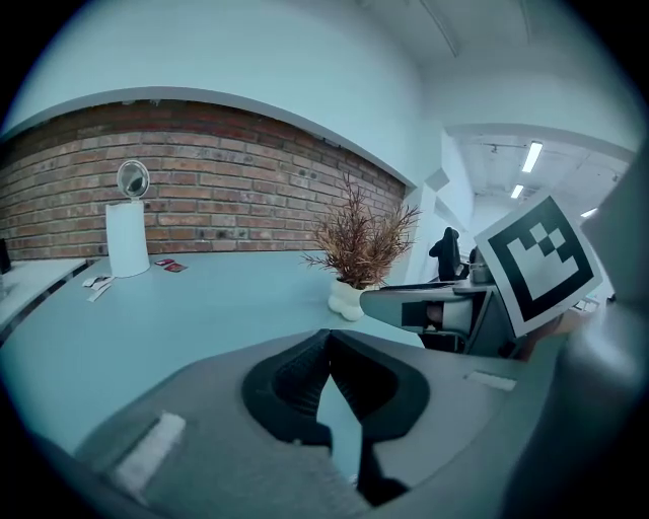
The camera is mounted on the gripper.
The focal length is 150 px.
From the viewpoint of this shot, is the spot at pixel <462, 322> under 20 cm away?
Yes.
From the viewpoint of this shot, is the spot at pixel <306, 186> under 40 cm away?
No.
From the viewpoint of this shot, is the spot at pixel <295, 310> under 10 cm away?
No.
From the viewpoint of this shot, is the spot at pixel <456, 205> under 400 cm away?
Yes.
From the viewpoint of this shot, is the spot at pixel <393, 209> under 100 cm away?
No.
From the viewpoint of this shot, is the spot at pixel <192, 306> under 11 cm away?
No.
